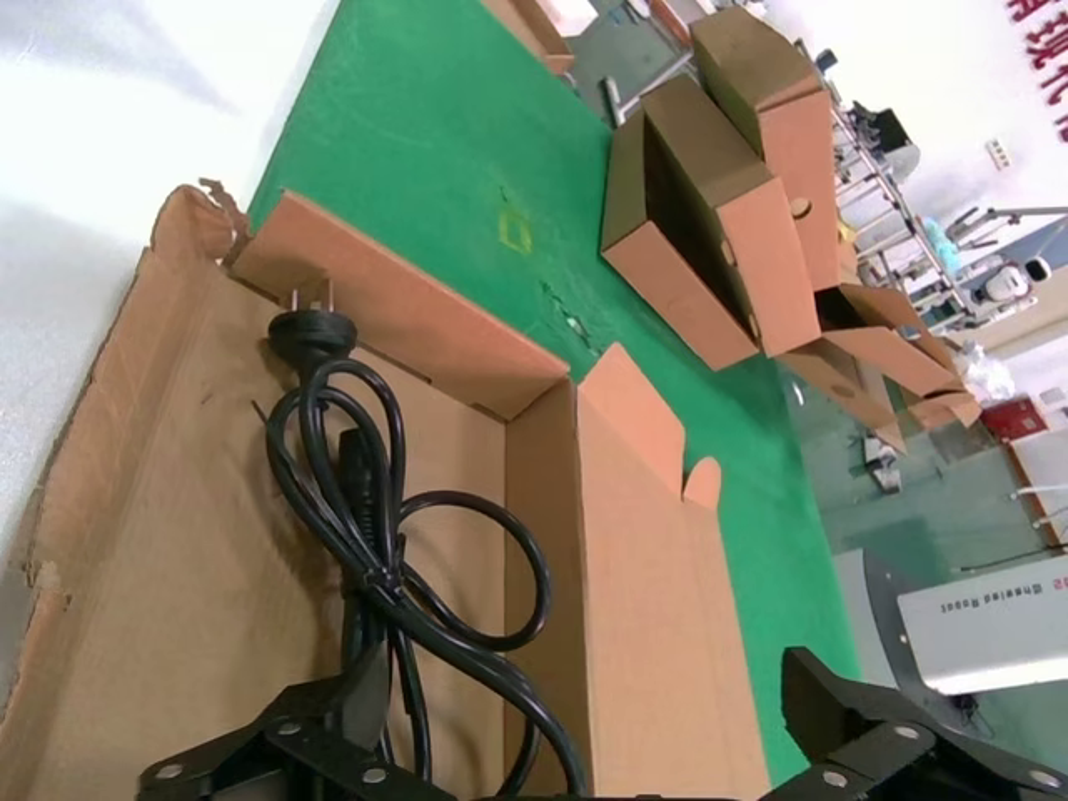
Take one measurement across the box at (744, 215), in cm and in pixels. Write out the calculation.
Actual span ≈ 28.5 cm
Opposite edges: (679, 77), (805, 341)
Span in pixels = sqrt((805 - 679)^2 + (341 - 77)^2) = 293 px
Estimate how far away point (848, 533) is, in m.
2.97
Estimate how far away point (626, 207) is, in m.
0.59
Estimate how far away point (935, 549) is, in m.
3.69
